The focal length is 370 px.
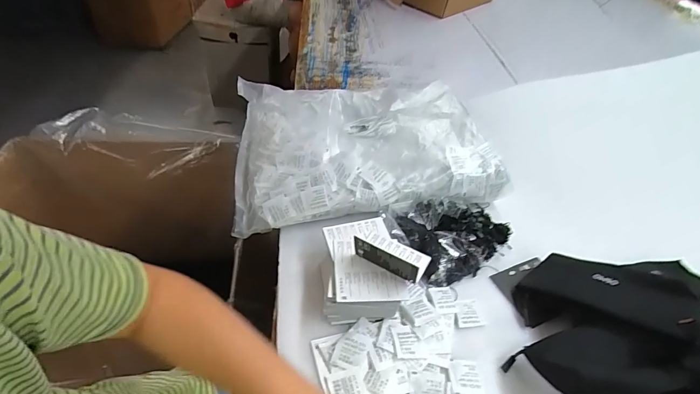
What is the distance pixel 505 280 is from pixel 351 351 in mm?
265

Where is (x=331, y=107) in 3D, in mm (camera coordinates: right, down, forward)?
(-36, -170, 714)

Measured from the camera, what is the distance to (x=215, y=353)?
1.112 ft

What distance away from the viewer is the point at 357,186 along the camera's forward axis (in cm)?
59.2

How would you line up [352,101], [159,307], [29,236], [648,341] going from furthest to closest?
1. [352,101]
2. [648,341]
3. [159,307]
4. [29,236]

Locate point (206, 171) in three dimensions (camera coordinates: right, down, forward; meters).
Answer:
(-0.418, -0.073, 1.093)

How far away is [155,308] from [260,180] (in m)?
0.28

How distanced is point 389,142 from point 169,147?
0.61m

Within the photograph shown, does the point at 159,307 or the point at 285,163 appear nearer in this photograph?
the point at 159,307

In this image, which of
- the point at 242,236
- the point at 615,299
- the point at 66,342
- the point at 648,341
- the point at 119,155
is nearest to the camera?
the point at 66,342

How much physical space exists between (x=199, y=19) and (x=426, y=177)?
1.96m

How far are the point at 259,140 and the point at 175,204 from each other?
65.4 centimetres

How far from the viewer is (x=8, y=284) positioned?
204mm

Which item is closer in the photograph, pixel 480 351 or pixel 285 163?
pixel 480 351

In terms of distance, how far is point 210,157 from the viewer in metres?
0.97

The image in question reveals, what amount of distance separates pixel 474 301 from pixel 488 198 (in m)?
0.20

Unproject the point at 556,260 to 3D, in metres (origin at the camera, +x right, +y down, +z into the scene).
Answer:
(0.305, 0.094, 0.553)

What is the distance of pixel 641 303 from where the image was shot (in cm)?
44.2

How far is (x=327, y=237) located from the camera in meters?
0.53

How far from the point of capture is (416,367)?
450 millimetres

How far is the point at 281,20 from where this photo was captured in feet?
7.05

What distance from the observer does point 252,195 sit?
1.969ft

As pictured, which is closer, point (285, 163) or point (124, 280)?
point (124, 280)
